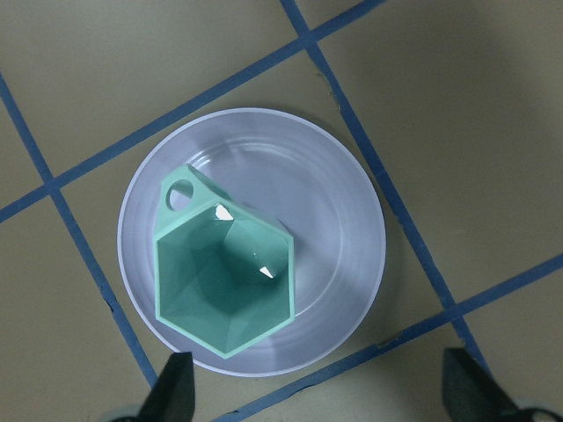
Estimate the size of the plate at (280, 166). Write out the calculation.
Real size ≈ 19.7 cm
Edge pixels: (251, 108), (251, 375)
Size in the image = 375 - 108 = 267 px
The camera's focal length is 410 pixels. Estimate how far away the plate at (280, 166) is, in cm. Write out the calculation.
Distance = focal length × real size / size in the image = 410 × 19.7 / 267 = 30.3 cm
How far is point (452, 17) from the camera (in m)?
0.303
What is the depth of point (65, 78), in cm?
33.4
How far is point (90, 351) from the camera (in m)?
0.343
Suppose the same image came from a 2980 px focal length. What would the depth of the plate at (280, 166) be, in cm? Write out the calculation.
Distance = focal length × real size / size in the image = 2980 × 19.7 / 267 = 219.9 cm
